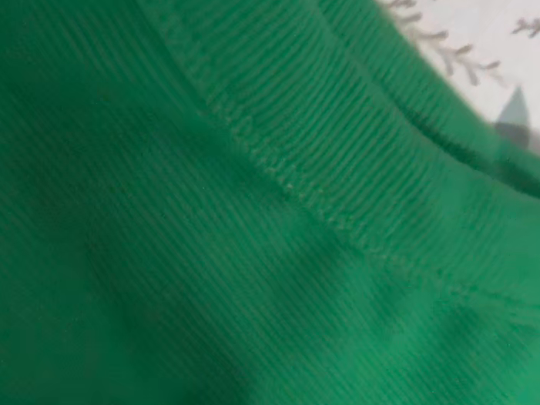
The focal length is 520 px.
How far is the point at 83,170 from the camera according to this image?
84mm

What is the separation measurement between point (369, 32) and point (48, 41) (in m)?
0.06

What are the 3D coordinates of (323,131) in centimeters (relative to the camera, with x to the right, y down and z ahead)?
(0.9, -1.2, 9.5)

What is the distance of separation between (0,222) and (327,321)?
0.06m

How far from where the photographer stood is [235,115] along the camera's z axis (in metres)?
0.09

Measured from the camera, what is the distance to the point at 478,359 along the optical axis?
0.12 meters

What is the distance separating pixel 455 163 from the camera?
108 mm

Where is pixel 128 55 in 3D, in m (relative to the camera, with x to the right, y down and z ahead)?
(-0.024, -0.023, 0.083)

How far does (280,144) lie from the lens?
0.09m

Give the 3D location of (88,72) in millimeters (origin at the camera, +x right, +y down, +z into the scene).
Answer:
(-30, -20, 82)

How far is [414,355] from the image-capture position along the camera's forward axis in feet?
0.36

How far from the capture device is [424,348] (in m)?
0.11

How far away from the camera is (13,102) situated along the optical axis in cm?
8.0

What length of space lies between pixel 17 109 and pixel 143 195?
25 millimetres

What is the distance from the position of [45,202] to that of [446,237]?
76 mm

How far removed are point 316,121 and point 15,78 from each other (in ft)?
0.17

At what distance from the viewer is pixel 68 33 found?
3.13 inches
